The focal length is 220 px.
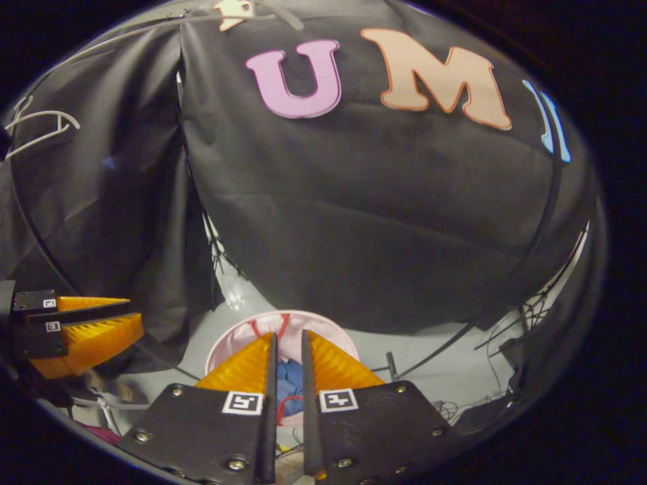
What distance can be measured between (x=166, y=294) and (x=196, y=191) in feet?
1.56

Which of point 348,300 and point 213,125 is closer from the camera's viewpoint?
point 213,125

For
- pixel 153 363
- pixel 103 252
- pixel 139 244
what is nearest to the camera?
pixel 103 252

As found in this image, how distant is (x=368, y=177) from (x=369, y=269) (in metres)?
0.32

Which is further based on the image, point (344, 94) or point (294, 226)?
point (294, 226)

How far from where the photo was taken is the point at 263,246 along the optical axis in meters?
0.73

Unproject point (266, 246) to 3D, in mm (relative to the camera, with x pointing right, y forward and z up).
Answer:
(-200, 727, -17)

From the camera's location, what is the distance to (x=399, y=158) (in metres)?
0.48

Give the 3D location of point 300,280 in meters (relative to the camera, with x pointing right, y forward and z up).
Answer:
(-0.083, 0.766, -0.159)

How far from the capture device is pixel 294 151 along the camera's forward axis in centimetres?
54.9

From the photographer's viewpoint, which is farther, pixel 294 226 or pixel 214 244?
pixel 214 244

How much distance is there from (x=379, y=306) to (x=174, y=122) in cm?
109.8

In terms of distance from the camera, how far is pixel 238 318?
0.85 metres

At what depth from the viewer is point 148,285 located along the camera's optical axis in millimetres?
569

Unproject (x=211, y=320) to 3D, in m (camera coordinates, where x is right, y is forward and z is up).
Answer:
(-0.499, 0.815, -0.411)

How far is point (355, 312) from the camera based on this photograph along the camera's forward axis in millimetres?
792

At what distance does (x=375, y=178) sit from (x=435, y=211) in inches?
7.55

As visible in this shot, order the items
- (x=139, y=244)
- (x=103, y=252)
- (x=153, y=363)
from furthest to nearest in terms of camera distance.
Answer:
(x=153, y=363), (x=139, y=244), (x=103, y=252)

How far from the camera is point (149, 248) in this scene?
0.56 meters

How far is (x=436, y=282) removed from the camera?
629 millimetres

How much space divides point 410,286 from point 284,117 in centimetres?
71.1

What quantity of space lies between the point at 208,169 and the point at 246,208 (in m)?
0.22

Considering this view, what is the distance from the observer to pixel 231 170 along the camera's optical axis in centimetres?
61.9
